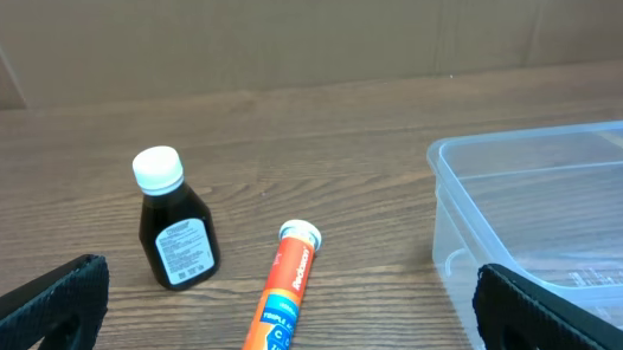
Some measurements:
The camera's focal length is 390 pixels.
The physical width of the dark bottle near [177, 231] comes out to 0.047 m.
The estimated width of the white cap near [159, 169] is 0.029 m.
